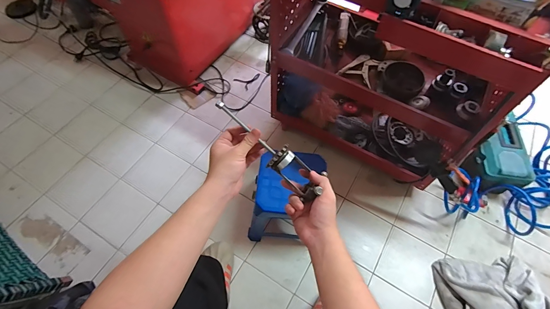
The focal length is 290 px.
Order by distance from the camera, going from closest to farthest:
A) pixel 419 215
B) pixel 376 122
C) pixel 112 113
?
pixel 419 215, pixel 376 122, pixel 112 113

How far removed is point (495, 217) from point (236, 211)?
1013 millimetres

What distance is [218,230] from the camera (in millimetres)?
1054

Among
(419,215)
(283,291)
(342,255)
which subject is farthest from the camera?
(419,215)

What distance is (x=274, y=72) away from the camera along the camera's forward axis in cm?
103.5

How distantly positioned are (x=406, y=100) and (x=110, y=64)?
4.892ft

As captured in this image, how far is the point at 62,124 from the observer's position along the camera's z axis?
4.458 feet

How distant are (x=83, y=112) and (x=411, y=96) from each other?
4.705 feet

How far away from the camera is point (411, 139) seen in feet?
3.858

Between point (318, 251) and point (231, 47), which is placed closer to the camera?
point (318, 251)

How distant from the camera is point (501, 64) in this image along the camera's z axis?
2.913ft

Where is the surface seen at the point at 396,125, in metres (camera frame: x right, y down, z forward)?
(0.501, -0.118, 1.199)

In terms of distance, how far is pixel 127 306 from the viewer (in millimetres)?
379

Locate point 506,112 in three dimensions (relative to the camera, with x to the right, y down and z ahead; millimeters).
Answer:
(551, -101, 693)

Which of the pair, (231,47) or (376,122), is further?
(231,47)

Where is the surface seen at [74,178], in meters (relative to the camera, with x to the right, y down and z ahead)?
(-0.833, 0.100, 1.208)

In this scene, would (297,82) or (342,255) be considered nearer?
(342,255)

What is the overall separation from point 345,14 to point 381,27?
14.9 centimetres

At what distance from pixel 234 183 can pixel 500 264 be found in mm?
1071

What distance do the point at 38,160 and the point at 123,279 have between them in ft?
3.864

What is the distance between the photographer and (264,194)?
0.876 metres

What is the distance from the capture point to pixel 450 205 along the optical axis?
1.140 meters

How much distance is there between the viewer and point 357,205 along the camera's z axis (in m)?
1.199
